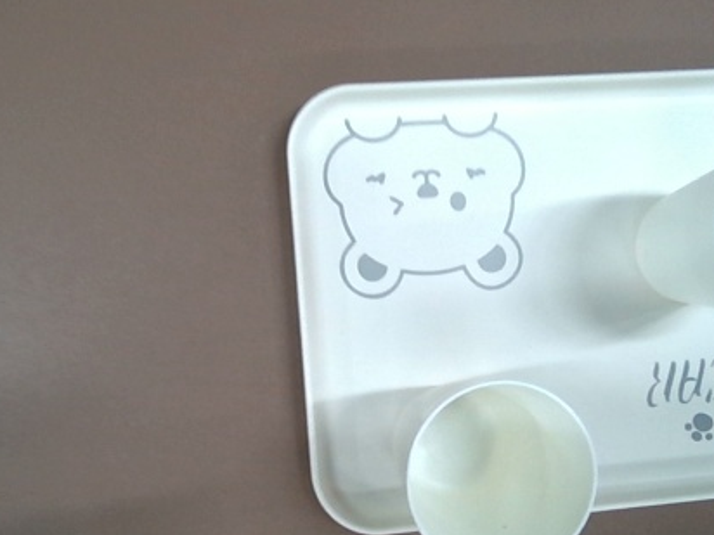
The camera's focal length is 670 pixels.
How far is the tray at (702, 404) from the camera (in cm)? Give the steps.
Real span: about 22.2 cm
Opposite edges: (578, 76), (598, 508)
Span in pixels = sqrt((598 - 578)^2 + (508 - 76)^2) = 432 px
Depth = focal length * real span / span in pixels = 670 * 22.2 / 432 = 34.4 cm
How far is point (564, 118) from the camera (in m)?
0.346
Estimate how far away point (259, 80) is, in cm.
33.5
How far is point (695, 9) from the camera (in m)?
0.354
